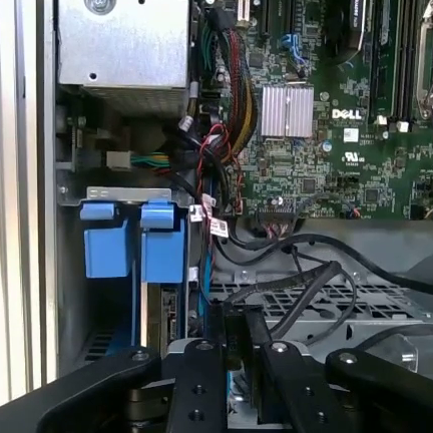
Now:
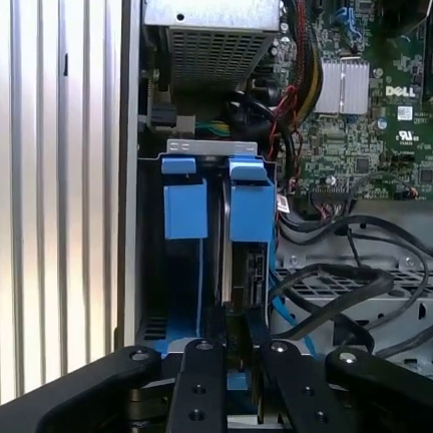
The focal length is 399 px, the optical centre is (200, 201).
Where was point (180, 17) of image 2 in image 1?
[93, 76]
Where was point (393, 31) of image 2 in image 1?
[334, 59]
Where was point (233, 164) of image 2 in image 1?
[144, 213]
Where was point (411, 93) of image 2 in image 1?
[357, 116]
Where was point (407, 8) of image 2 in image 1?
[342, 41]
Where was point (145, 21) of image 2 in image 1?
[60, 80]
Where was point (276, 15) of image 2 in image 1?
[183, 72]
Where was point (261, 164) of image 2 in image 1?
[171, 211]
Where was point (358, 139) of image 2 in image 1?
[305, 161]
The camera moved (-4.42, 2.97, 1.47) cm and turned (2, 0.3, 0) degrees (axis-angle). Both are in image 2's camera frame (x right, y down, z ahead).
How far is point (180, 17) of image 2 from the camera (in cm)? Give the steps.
In image 1: (93, 76)
Lens distortion: small
With the camera's turn undone = (93, 76) rotated by (-2, -0.3, 0) degrees = (92, 91)
Parallax in x = 92 - 180 = -88 px
Pixels from centre = 92 - 200 = -108 px
Depth = (focal length · move right - pixels from centre · move ahead) / parallax = (399 · (-4.42) - (-108) · 1.47) / (-88) = (-1763.58 - (-158.76)) / (-88) = -1604.82 / (-88) = 18.2 cm
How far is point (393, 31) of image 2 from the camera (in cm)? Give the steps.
In image 1: (334, 59)
Lens distortion: small
With the camera's turn undone = (334, 59) rotated by (-2, -0.3, 0) degrees = (330, 75)
Parallax in x = 330 - 393 = -63 px
Pixels from centre = 330 - 200 = 130 px
Depth = (focal length · move right - pixels from centre · move ahead) / parallax = (399 · (-4.42) - 130 · 1.47) / (-63) = (-1763.58 - 191.1) / (-63) = -1954.68 / (-63) = 31.0 cm
